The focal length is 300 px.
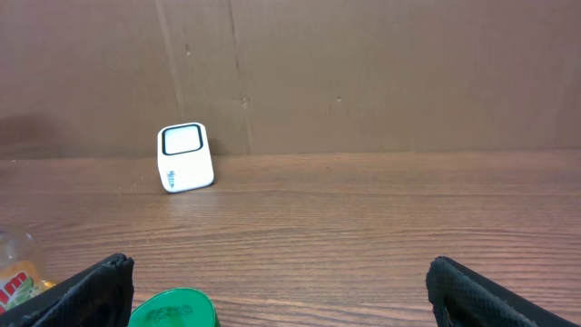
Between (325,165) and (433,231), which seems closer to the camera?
(433,231)

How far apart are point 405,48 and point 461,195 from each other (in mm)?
271

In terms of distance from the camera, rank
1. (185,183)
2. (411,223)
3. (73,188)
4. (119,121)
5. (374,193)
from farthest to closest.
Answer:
1. (119,121)
2. (73,188)
3. (185,183)
4. (374,193)
5. (411,223)

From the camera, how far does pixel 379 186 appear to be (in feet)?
1.624

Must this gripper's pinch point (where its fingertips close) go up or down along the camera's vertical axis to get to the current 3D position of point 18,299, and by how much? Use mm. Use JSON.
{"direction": "down", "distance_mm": 69}

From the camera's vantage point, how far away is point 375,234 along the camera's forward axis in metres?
0.386

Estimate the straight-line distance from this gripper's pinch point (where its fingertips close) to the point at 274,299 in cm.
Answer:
23.8

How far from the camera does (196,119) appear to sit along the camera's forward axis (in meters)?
0.640

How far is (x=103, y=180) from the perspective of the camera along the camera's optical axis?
0.591 metres

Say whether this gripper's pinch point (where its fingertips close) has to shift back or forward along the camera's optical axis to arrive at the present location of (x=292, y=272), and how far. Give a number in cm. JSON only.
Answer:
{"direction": "forward", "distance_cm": 24.3}

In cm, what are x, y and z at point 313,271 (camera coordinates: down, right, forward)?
(12.5, 2.9, 33.7)

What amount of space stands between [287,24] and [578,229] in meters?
0.524

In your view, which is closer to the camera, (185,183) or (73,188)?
(185,183)

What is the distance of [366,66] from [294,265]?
0.384m

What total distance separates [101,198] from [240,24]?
405 mm

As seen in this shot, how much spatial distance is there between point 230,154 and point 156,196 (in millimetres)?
194

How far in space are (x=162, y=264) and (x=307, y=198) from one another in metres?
0.228

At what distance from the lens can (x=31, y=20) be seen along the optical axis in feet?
1.972

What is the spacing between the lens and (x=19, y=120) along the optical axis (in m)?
0.710

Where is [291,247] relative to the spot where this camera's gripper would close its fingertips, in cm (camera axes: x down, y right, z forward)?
(7.4, 0.5, 28.2)

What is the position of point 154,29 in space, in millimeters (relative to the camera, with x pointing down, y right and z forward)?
(-259, -260, 570)

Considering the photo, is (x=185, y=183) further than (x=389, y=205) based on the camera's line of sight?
Yes

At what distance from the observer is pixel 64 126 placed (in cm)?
69.9

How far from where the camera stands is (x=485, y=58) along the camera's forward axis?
0.511 metres

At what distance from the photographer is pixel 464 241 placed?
36.2 cm

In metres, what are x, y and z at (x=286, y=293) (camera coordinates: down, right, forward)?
(0.139, -0.002, 0.311)

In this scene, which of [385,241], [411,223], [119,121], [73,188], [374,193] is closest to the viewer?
[385,241]
